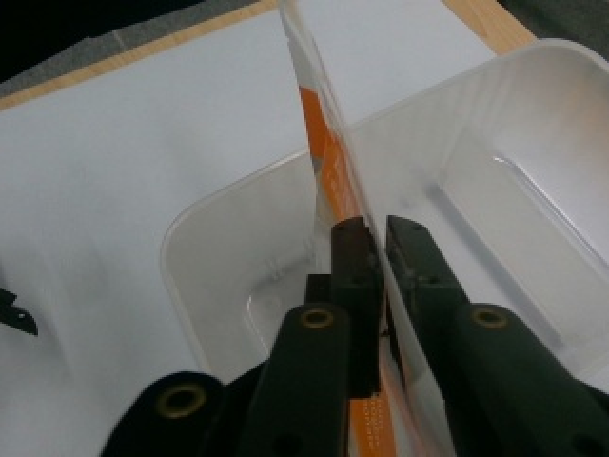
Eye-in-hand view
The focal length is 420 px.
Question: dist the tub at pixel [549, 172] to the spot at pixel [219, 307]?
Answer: ~22.9 centimetres

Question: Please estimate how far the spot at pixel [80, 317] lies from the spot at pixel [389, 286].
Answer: ~23.8 centimetres

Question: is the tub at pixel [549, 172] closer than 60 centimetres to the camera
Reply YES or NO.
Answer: YES

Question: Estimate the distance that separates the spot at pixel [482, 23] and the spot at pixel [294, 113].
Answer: ~21.0 centimetres

